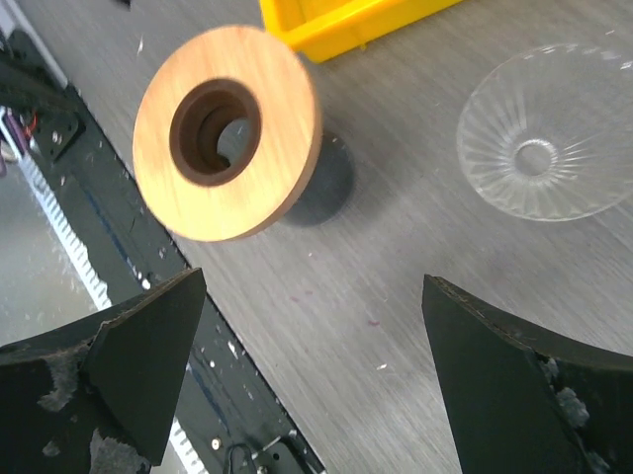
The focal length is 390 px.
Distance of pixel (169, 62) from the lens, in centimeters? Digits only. 22.7
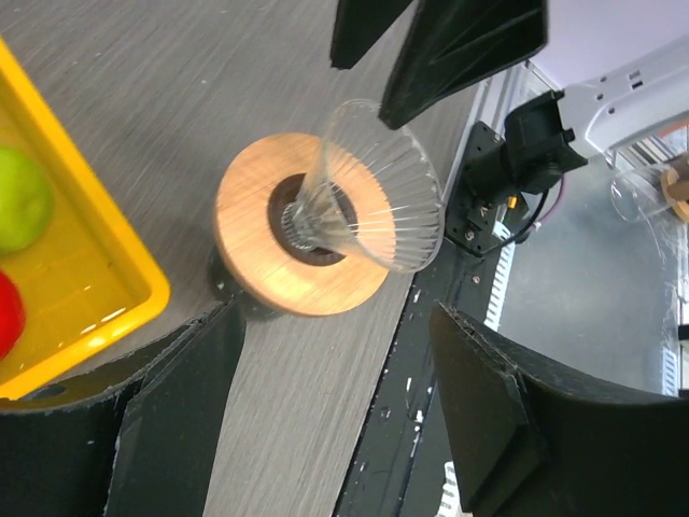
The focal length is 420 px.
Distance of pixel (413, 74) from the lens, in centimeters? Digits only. 18.5
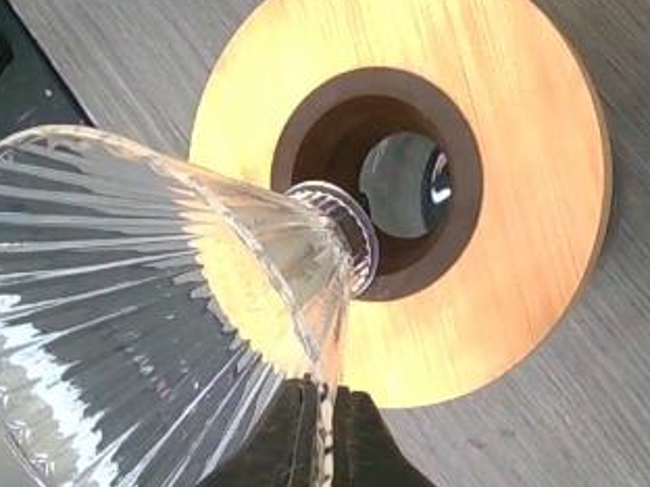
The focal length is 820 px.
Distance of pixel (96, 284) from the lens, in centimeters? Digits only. 18.6
